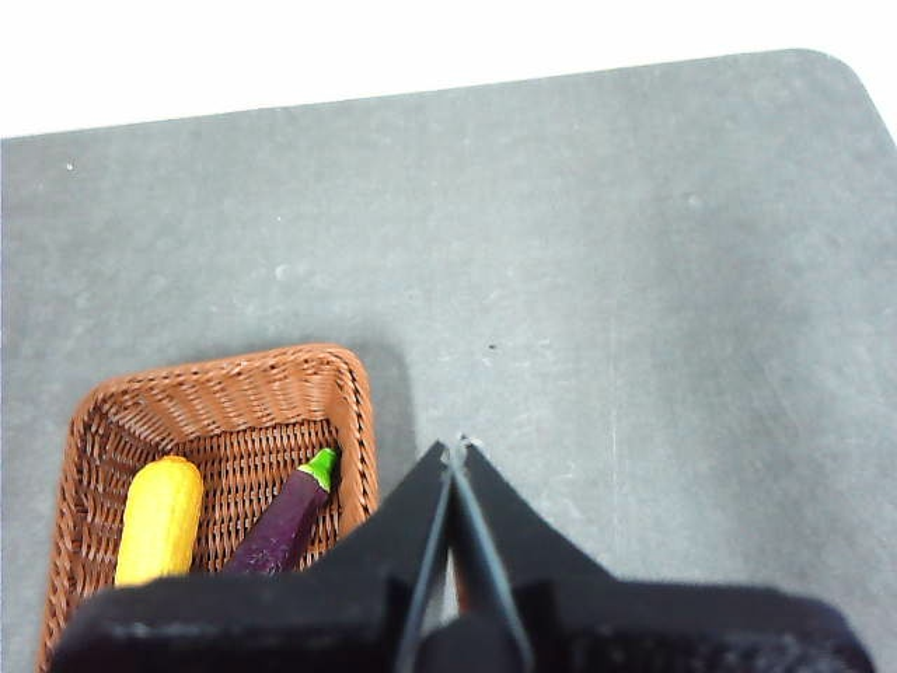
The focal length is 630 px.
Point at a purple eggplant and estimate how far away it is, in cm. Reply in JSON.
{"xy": [285, 518], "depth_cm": 39.0}
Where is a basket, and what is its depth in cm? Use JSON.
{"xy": [358, 421], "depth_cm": 40.1}
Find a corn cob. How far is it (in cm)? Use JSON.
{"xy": [157, 518], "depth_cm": 38.4}
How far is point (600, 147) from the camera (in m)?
0.576
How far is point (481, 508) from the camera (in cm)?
9.9
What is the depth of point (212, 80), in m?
0.572
